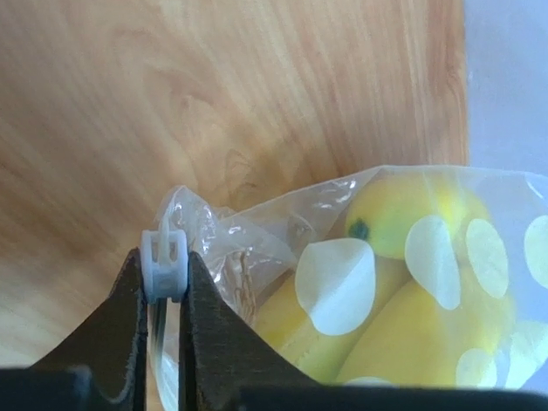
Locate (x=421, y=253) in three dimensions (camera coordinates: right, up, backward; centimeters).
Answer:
(4.8, -1.6, -20.3)

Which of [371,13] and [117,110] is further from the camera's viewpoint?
[371,13]

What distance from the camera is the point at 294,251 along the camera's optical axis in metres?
0.205

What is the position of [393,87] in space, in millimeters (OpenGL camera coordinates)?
(49, 50, -251)

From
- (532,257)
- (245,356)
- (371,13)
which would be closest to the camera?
(245,356)

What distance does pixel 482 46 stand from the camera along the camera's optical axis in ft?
0.953

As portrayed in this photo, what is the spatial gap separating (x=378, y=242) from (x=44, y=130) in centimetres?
12.5

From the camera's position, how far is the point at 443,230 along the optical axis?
20.7 cm

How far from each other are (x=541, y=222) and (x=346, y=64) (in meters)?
0.097

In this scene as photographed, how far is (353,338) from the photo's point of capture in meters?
0.192

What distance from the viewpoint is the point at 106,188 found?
14.1 centimetres

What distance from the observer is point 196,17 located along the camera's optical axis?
0.473 feet

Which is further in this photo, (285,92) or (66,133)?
(285,92)

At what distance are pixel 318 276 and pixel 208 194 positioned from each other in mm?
47

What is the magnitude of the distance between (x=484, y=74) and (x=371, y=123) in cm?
9.3

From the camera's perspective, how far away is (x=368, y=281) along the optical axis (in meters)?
0.195

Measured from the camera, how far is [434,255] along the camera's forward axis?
0.665 feet

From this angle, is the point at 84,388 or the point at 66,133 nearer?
the point at 84,388

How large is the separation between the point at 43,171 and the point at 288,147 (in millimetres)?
98

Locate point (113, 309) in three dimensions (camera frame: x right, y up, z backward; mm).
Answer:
(-29, -19, -100)

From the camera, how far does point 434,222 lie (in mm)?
206

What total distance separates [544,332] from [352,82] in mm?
119

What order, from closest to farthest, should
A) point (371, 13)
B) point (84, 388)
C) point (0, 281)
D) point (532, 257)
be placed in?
1. point (84, 388)
2. point (0, 281)
3. point (371, 13)
4. point (532, 257)
